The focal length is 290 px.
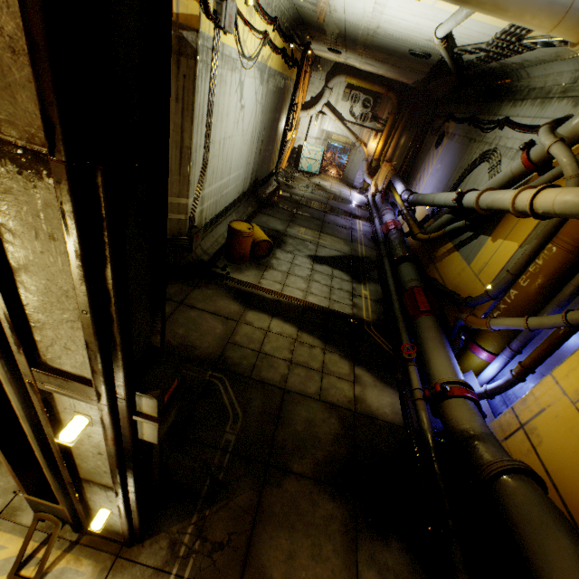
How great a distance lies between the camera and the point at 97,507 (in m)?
3.11

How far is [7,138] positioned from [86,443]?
2.28 meters

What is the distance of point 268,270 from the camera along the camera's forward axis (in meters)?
9.48

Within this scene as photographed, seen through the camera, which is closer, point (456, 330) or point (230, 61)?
point (230, 61)

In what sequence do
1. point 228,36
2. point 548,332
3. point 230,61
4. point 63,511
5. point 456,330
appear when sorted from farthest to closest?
point 456,330 > point 230,61 > point 228,36 > point 548,332 > point 63,511

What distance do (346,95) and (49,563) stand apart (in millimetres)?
24500

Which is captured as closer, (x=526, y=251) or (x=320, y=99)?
(x=526, y=251)

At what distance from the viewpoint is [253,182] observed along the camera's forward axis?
43.7ft

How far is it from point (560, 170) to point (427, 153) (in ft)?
38.2

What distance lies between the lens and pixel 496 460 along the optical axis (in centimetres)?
441

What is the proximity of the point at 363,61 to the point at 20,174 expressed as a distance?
2010cm

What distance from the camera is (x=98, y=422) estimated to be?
2.12 meters

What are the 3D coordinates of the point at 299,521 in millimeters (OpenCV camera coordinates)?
(150, 3341, 4168)

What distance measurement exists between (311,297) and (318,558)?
6044 millimetres

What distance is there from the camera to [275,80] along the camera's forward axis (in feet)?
38.3

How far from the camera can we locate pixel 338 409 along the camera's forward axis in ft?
19.3

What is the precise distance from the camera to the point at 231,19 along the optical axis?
616 cm

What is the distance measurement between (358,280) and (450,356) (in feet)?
14.1

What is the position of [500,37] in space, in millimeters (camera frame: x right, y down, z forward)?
(4740, -5654, 6496)

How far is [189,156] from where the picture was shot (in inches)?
265

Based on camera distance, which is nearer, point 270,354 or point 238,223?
point 270,354

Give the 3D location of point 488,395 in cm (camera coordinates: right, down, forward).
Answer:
(444, 238, 648)

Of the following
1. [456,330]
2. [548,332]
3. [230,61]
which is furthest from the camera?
[456,330]
